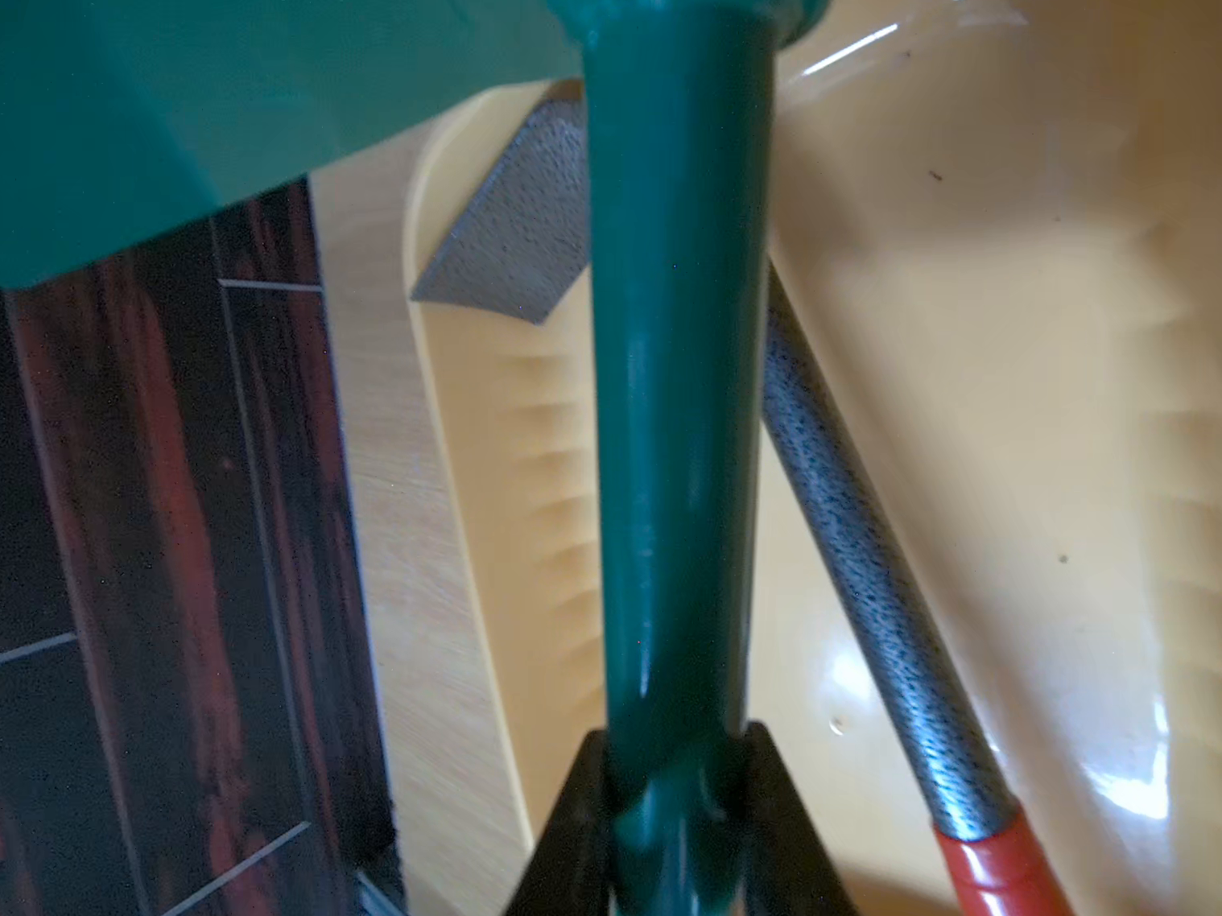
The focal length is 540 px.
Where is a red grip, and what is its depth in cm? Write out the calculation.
Pixel: (1005, 880)
Endpoints: (958, 901), (1050, 869)
Apparent span = √((1050 - 958)² + (901 - 869)²) = 97 px
True span ≈ 2.3 cm
Depth = focal length × true span / apparent span = 540 × 2.3 / 97 = 12.8 cm
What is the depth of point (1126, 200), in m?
0.144
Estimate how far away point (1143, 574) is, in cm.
15.4
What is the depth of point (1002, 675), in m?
0.177
